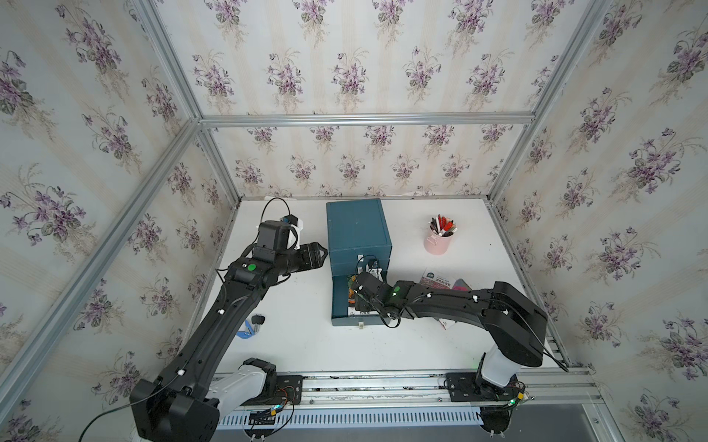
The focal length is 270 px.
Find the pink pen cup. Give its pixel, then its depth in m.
(436, 244), 0.973 m
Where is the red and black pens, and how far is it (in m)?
(439, 224), 1.001 m
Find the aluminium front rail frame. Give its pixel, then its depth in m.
(371, 400), 0.736 m
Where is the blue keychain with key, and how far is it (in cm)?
(257, 321), 84.3 cm
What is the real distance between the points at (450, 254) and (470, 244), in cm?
9.3
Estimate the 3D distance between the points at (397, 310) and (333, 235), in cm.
30.7
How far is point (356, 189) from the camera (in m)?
1.231
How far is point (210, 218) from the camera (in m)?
1.079
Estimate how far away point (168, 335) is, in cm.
82.3
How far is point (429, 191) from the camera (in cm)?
125.7
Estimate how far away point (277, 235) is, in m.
0.570
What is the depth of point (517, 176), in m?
1.116
